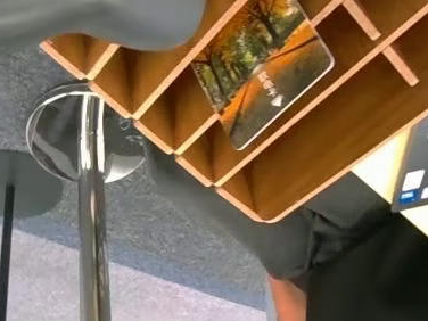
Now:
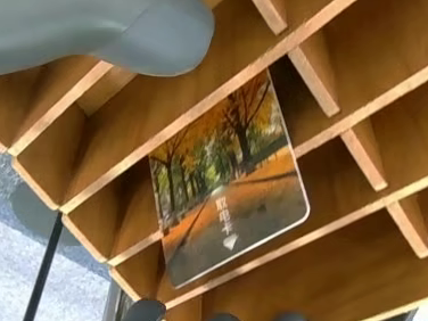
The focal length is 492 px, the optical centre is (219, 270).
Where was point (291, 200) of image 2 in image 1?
[318, 57]
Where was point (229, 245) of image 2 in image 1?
[277, 103]
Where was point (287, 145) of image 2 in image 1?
[305, 19]
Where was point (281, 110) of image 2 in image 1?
out of view
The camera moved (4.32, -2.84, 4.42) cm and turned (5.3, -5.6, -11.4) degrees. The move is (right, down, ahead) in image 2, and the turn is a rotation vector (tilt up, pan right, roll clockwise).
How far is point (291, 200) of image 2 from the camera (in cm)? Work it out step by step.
Same point in image 1: (318, 57)
Lens distortion: small
With the camera's turn undone = (318, 57) rotated by (-5.3, 5.6, 11.4) degrees = (401, 132)
Shift in x = 401 − 291 = 110 px
Pixels from centre = 401 − 219 = 182 px
Depth = (focal length × move right − pixels from centre × move ahead) / shift = (492 × 4.32 − 182 × 4.42) / 110 = (2125.44 − 804.44) / 110 = 1321 / 110 = 12.0 cm
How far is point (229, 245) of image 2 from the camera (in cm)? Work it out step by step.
Same point in image 1: (277, 103)
Lens distortion: small
With the camera's turn undone = (277, 103) rotated by (-5.3, 5.6, 11.4) degrees = (352, 169)
Shift in x = 352 − 229 = 123 px
Pixels from centre = 352 − 219 = 133 px
Depth = (focal length × move right − pixels from centre × move ahead) / shift = (492 × 4.32 − 133 × 4.42) / 123 = (2125.44 − 587.86) / 123 = 1537.58 / 123 = 12.5 cm
